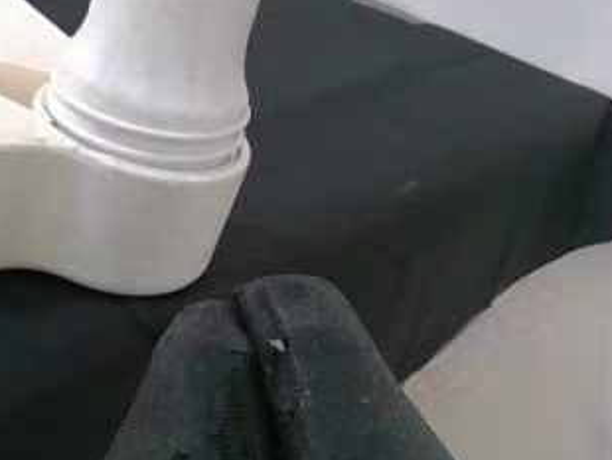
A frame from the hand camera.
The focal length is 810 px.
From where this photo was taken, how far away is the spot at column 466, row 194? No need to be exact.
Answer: 39 cm
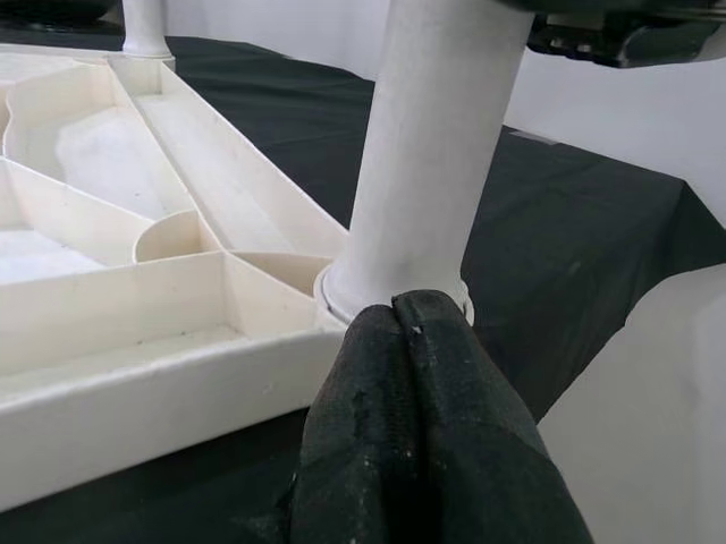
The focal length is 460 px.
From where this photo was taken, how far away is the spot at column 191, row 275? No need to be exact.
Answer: 18 cm
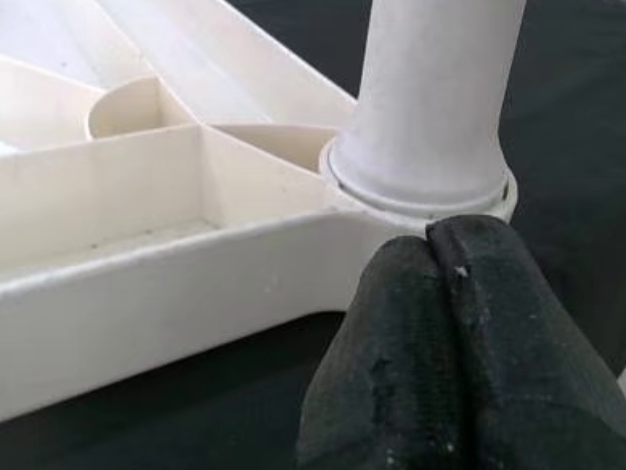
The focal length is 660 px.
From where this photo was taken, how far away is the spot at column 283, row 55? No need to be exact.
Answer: 26 cm
